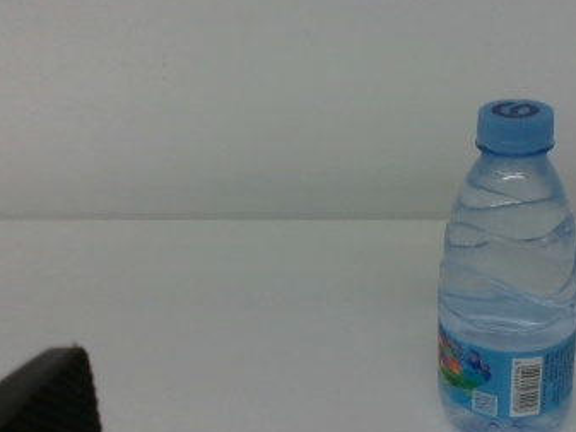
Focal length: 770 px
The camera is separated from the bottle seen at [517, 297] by 33.2cm.
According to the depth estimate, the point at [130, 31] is 63.3cm from the camera.
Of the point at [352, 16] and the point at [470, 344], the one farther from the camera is the point at [352, 16].
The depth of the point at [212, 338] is 48.2cm.
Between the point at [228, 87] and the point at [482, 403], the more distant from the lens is the point at [228, 87].
